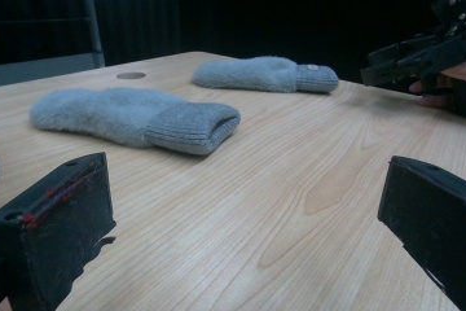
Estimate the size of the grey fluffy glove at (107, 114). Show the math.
True size ≈ 21.5 cm
Opposite edges: (33, 106), (234, 129)
Apparent size = √((234 - 33)² + (129 - 106)²) = 202 px
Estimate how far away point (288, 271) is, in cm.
15.5
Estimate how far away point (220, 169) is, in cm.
24.3
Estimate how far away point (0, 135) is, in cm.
28.6
